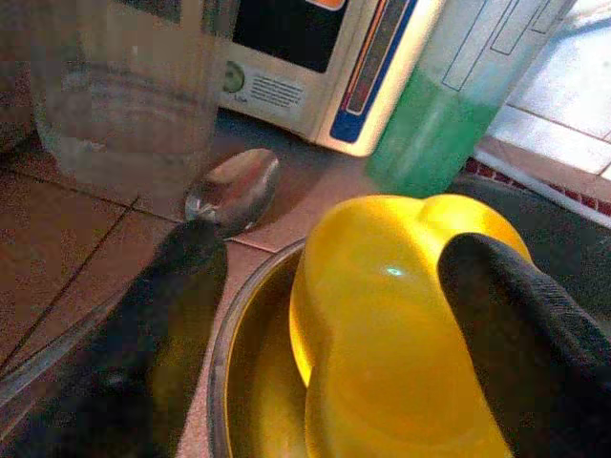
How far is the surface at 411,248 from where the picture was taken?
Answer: 17.1 centimeters
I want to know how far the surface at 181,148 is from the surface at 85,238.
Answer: 6.8 centimeters
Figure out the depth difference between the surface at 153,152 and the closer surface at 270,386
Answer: 6.0 centimeters
